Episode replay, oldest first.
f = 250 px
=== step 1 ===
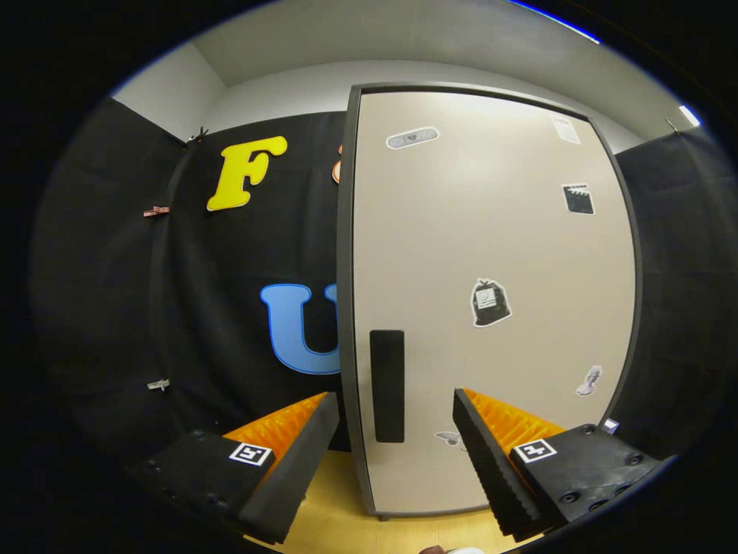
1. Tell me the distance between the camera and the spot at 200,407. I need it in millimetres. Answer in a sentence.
The camera's distance to the spot at 200,407 comes out to 607 millimetres.
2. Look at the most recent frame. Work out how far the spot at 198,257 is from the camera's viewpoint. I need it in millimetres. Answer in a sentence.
In camera coordinates, the spot at 198,257 has a depth of 696 millimetres.
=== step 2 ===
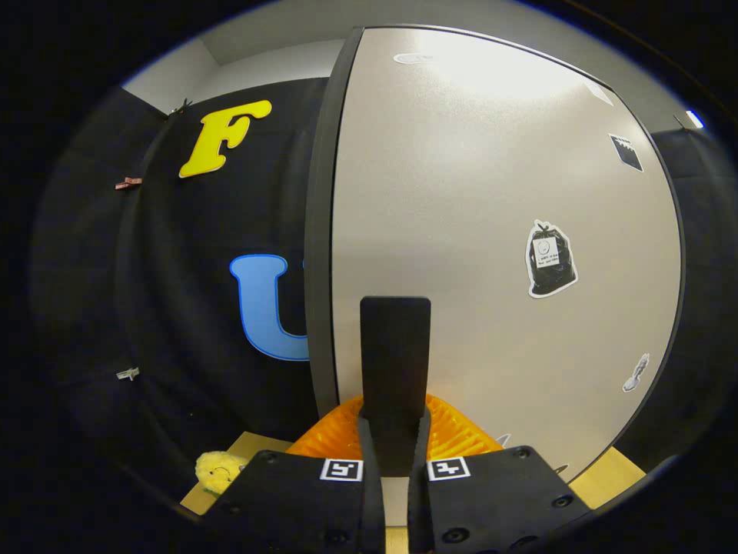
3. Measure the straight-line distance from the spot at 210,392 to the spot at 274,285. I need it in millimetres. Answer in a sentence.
As the crow flies, the spot at 210,392 to the spot at 274,285 is 431 millimetres.
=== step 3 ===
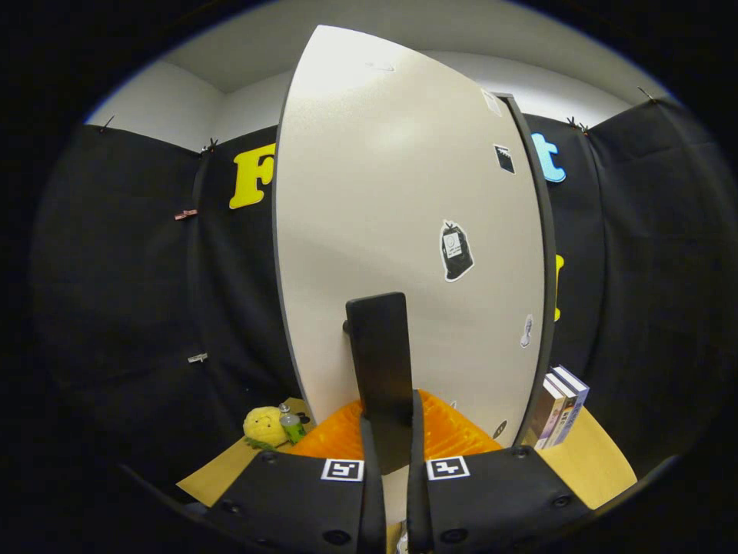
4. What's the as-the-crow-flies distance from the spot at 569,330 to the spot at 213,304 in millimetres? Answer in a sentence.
Measured in 3D, the distance from the spot at 569,330 to the spot at 213,304 is 1381 millimetres.
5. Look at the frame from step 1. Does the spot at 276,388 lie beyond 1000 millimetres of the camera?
nope
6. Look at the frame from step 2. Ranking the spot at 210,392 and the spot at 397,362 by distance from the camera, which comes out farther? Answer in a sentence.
Ranking the spot at 210,392 and the spot at 397,362 by depth, the farther comes out as the spot at 210,392.
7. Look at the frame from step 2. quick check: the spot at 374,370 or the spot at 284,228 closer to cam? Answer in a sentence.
Of the spot at 374,370 and the spot at 284,228, the one in front from the camera's view is the spot at 374,370.
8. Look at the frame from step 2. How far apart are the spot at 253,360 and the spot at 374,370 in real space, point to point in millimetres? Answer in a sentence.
A straight line from the spot at 253,360 to the spot at 374,370 would be 599 millimetres long.
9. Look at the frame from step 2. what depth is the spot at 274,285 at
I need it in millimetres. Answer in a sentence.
Seen from the camera, the spot at 274,285 lies at a depth of 590 millimetres.
